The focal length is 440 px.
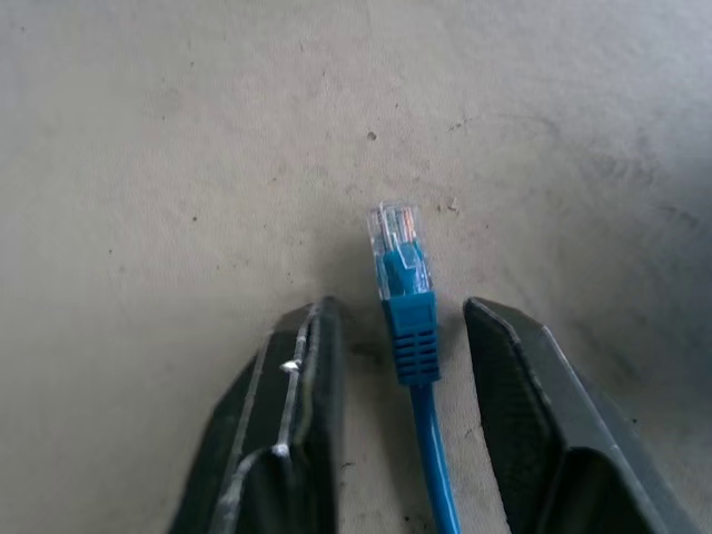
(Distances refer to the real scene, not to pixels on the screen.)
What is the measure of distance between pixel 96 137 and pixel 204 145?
2.9 cm

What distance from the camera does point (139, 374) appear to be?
0.336ft

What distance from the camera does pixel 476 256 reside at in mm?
108

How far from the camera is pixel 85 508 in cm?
9.5

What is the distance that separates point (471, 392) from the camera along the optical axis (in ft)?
0.32

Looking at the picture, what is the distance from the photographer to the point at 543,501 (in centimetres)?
6.2

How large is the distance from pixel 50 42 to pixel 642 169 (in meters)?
0.17

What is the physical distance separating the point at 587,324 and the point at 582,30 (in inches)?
3.22

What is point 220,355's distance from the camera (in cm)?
10.4

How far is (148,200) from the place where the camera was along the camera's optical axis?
0.11m

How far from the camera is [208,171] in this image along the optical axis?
0.11 m

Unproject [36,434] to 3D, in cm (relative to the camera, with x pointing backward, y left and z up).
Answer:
(-9.9, 7.1, -3.8)

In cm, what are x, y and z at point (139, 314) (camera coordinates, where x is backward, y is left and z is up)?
(-10.6, 5.1, -1.2)

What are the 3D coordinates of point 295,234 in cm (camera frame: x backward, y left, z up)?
(-11.0, 1.3, 0.8)

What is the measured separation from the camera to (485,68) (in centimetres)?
11.7
